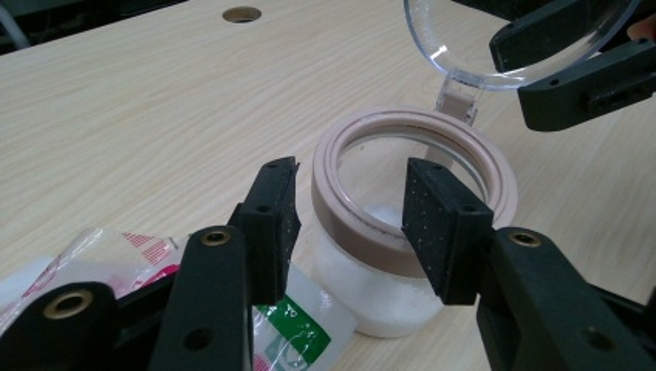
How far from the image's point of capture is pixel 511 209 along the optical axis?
0.122 metres

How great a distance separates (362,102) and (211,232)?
26.1 centimetres

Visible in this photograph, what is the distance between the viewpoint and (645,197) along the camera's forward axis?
0.818 ft

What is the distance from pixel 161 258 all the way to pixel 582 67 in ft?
0.620

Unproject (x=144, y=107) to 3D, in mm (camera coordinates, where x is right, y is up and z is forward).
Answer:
(-164, 70, 299)

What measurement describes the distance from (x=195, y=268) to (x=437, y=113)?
0.127 metres

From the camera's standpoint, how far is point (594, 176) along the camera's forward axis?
0.856 feet

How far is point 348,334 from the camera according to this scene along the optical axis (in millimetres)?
117

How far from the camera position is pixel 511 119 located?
304 millimetres

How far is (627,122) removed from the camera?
1.009ft

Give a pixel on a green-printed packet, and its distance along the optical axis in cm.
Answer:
(302,328), 12.4 cm

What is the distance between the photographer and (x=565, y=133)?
0.294 m

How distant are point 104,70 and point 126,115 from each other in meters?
0.087

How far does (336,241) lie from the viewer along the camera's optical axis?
0.126m

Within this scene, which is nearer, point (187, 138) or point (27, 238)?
point (27, 238)

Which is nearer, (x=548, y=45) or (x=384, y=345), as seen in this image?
(x=548, y=45)

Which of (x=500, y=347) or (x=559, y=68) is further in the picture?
(x=559, y=68)

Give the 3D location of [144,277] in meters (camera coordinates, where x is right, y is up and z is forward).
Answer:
(-0.083, -0.042, 0.152)
